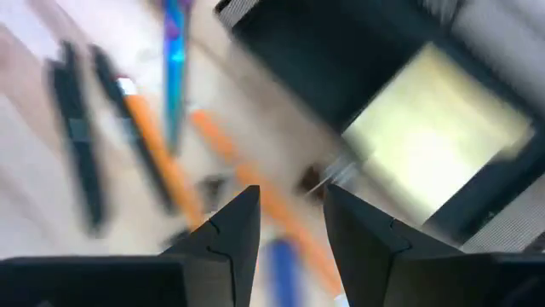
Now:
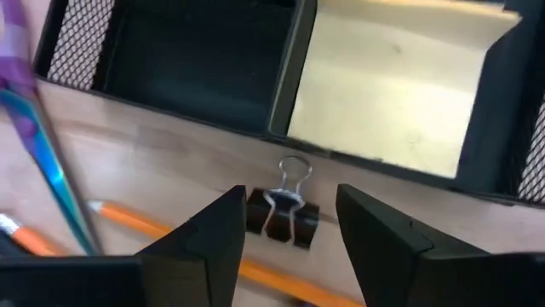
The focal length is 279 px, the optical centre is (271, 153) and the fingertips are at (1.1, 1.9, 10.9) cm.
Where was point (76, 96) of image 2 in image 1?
[214, 27]
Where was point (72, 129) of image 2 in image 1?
[199, 48]
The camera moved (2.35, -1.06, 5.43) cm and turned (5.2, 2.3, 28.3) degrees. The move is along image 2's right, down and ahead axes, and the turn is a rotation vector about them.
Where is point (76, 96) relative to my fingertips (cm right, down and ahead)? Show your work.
Match in image 1: (214, 27)
Lens distortion: small
With the camera's turn undone = (214, 27) rotated by (-5.2, -2.3, -28.3) degrees = (158, 97)
Shift in x = 158 - 76 = 82 px
Pixels from centre = 158 - 271 = -113 px
Depth = (focal length * move right - pixels from centre * move ahead) / shift = (279 * 2.35 - (-113) * 5.43) / 82 = (655.65 - (-613.59)) / 82 = 1269.24 / 82 = 15.5 cm
Right of the camera ≈ -11.0 cm
Down from the camera ≈ -3.2 cm
Offset = (right, down, depth) - fingertips = (-11.0, -3.2, 15.5) - (1.1, 1.9, 10.9) = (-12.1, -5.1, 4.6) cm
Would the fingertips close on that exact spot? no
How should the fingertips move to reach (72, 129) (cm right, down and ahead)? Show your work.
Match in image 1: (199, 48)
Lens distortion: small
With the camera's turn undone = (199, 48) rotated by (-5.2, -2.3, -28.3) degrees = (154, 122)
Shift in x = 154 - 72 = 82 px
Pixels from centre = 154 - 271 = -117 px
Depth = (focal length * move right - pixels from centre * move ahead) / shift = (279 * 2.35 - (-117) * 5.43) / 82 = (655.65 - (-635.31)) / 82 = 1290.96 / 82 = 15.7 cm
Right of the camera = (x - centre x) * depth / focal length = (72 - 271) * 15.7 / 279 = -11.2 cm
Down from the camera = (y - centre y) * depth / focal length = (129 - 153) * 15.7 / 279 = -1.4 cm
Offset = (right, down, depth) - fingertips = (-11.2, -1.4, 15.7) - (1.1, 1.9, 10.9) = (-12.3, -3.3, 4.8) cm
Would the fingertips close on that exact spot? no
